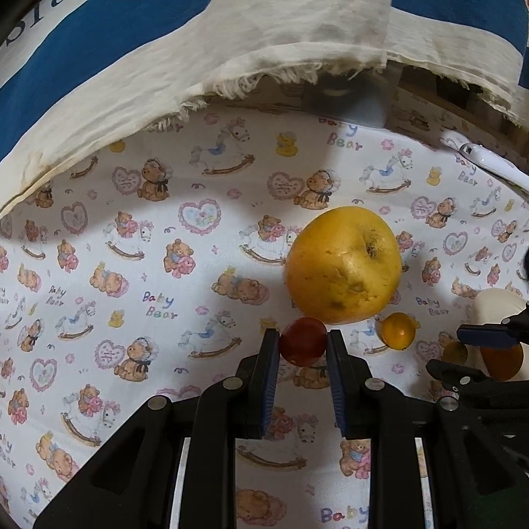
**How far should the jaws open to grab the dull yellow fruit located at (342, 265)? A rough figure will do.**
87 mm

